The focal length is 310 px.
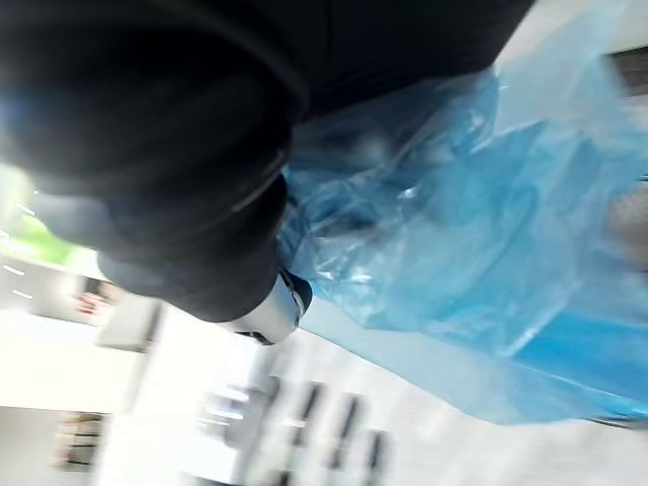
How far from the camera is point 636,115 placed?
0.123 metres

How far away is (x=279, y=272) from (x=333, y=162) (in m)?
0.040

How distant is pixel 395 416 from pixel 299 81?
0.548 ft

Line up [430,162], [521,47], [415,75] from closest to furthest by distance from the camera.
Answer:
[415,75] → [430,162] → [521,47]

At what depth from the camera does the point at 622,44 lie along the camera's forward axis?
12.9 cm

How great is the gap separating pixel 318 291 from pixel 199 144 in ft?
0.250

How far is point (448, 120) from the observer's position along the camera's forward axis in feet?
0.229

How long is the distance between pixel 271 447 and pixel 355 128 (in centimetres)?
11.4

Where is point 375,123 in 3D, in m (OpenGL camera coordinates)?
(0.013, 0.028, -0.064)

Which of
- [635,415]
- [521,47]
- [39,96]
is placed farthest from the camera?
[521,47]

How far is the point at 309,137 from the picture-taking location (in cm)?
6.4

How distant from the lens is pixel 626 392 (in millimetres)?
98

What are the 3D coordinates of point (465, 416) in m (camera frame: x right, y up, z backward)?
(0.071, -0.076, -0.146)

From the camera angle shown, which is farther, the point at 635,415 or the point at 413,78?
the point at 635,415

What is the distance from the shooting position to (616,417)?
0.116m

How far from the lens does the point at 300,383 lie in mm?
148

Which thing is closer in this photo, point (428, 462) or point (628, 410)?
point (628, 410)

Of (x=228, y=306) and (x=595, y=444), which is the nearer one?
(x=228, y=306)

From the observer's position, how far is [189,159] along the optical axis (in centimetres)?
3.7

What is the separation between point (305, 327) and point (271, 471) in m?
0.054

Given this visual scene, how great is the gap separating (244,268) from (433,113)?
5.3 cm

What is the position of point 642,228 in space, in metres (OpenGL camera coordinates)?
(0.114, 0.010, -0.104)

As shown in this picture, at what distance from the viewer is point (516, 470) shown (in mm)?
132
